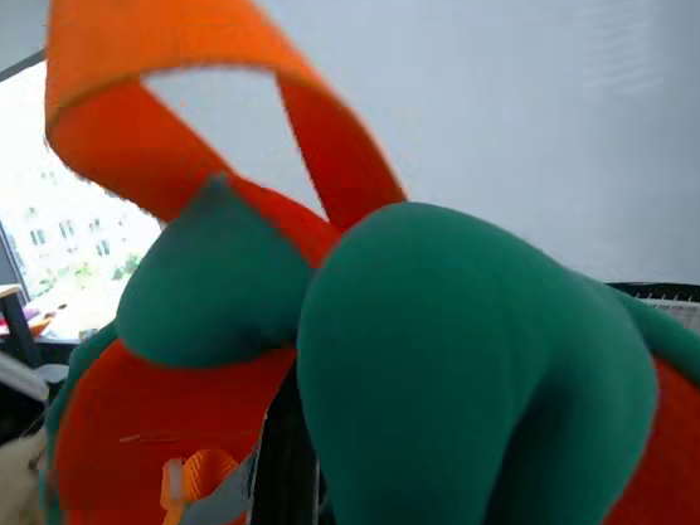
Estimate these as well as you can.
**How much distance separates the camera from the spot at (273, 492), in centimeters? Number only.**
6.5

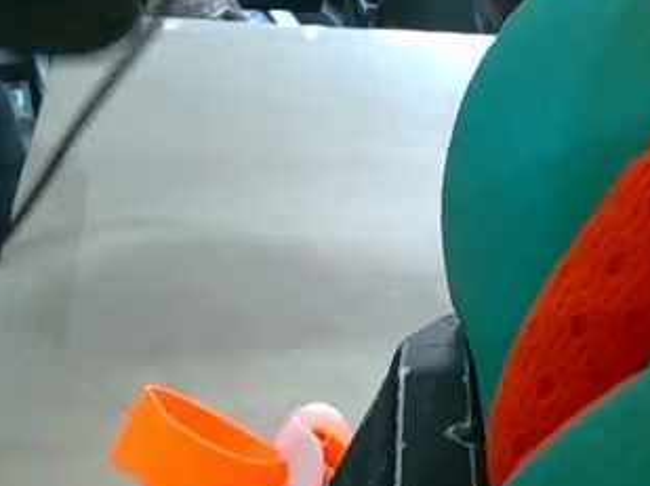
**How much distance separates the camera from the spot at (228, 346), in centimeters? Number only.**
36.5

